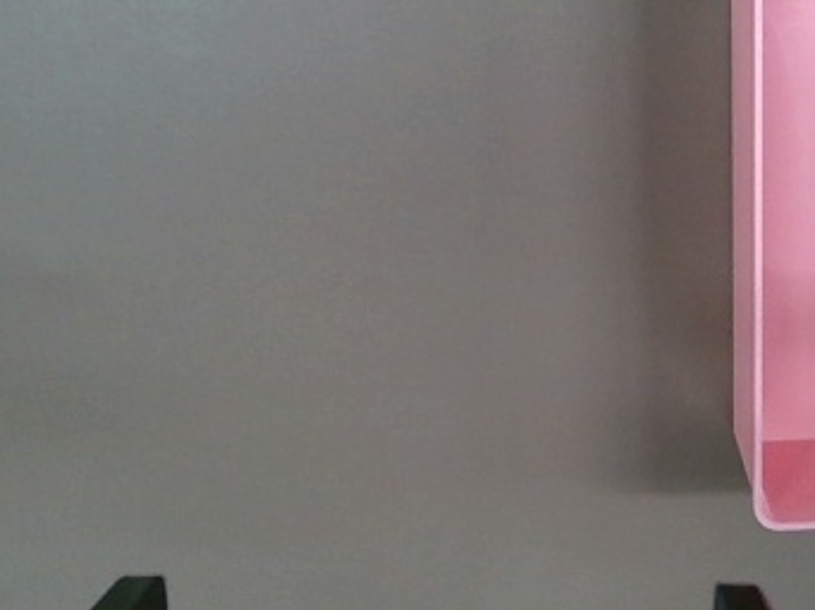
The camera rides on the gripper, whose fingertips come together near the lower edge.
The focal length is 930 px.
[INFO] EE-frame vertical error the bin at 744,211: 5 centimeters up
[INFO] the bin at 744,211 left/right from fingers: 14 centimeters to the right
[INFO] axial distance tip to the bin at 744,211: 36 centimeters
